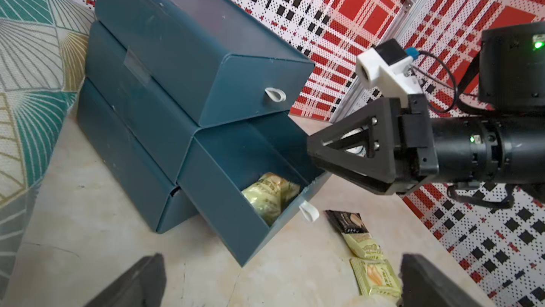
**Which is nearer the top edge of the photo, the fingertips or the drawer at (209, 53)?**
the drawer at (209, 53)

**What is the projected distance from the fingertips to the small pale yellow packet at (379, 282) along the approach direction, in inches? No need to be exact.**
8 in

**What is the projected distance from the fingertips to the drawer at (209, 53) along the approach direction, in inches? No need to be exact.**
6 in

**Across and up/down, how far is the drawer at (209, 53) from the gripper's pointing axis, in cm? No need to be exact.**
6 cm left, 4 cm up

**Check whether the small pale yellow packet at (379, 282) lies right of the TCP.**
yes

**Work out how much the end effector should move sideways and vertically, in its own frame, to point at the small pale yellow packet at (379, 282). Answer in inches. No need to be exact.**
6 in right, 12 in down

